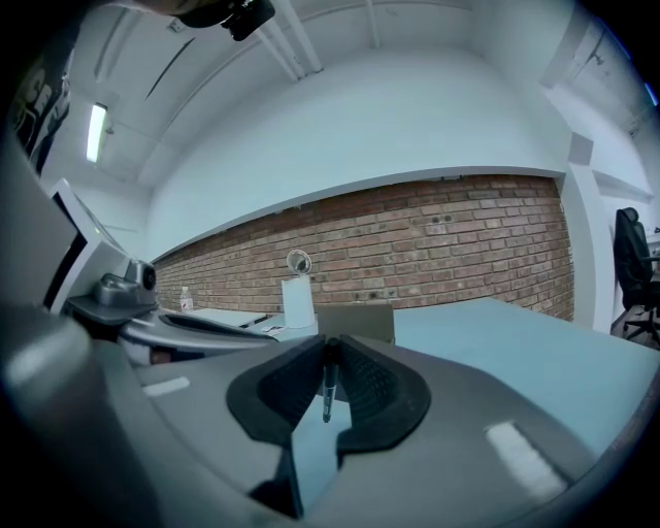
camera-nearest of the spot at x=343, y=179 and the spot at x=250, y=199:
the spot at x=343, y=179
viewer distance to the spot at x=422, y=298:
0.696 m
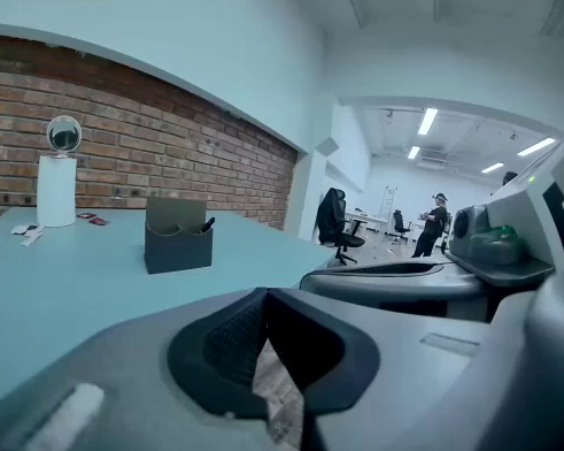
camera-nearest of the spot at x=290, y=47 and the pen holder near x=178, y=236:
the pen holder near x=178, y=236
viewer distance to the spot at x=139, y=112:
0.525 m
